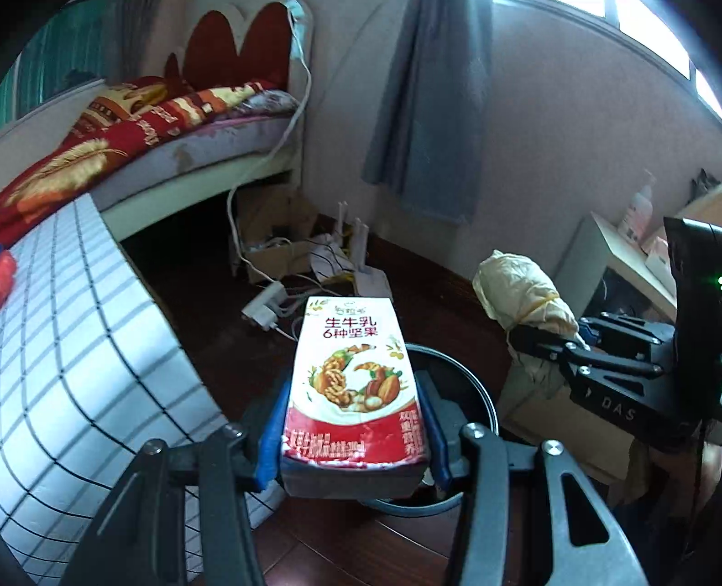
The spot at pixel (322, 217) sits 105.2 cm from the camera.
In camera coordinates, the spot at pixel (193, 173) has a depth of 60.9 cm.
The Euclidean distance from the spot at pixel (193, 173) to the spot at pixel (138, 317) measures 66.5 cm.
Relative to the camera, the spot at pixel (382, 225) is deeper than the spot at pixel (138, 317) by 79.2 cm.
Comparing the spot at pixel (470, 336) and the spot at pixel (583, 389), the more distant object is the spot at pixel (470, 336).
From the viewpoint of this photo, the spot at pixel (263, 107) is 67.4 cm away.
